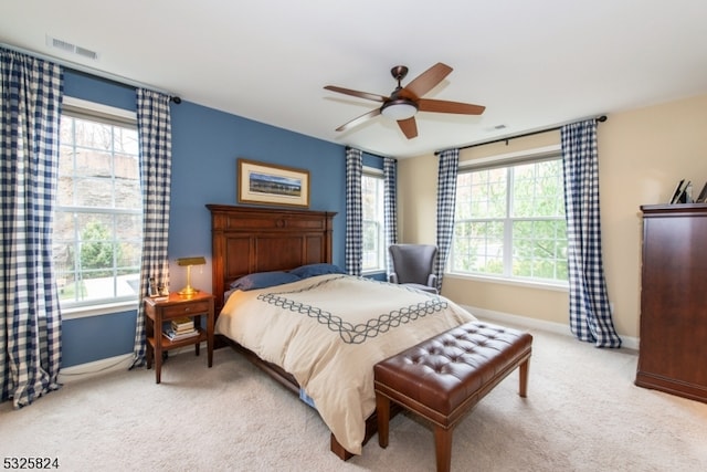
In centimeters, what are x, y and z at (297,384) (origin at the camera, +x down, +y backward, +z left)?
(107, -225, 40)

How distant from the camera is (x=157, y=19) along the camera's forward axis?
195cm

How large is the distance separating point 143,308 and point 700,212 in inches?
184

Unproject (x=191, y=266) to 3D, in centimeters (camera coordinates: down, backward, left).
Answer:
(32, -319, 166)

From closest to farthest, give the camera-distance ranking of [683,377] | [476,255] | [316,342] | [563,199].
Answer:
[316,342] → [683,377] → [563,199] → [476,255]

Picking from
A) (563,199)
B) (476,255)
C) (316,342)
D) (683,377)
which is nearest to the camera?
(316,342)

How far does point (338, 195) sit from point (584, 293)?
3321mm

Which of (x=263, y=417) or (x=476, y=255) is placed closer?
(x=263, y=417)

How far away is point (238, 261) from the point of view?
3496 mm

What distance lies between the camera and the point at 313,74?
2.62m

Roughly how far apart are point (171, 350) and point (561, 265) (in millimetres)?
4605

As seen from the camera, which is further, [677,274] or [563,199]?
[563,199]

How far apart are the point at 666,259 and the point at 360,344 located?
8.55 ft

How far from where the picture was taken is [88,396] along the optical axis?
2359 mm

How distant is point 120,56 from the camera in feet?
7.79

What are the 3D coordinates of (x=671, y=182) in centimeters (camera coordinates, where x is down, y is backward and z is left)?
(-53, -312, -319)

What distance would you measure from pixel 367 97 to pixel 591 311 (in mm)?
3398

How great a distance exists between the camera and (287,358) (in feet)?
7.09

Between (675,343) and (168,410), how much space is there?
12.8ft

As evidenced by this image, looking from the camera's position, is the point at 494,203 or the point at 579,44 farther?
the point at 494,203

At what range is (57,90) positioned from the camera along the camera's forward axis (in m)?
2.43

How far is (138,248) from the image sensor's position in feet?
9.84

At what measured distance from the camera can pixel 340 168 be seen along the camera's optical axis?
4672mm
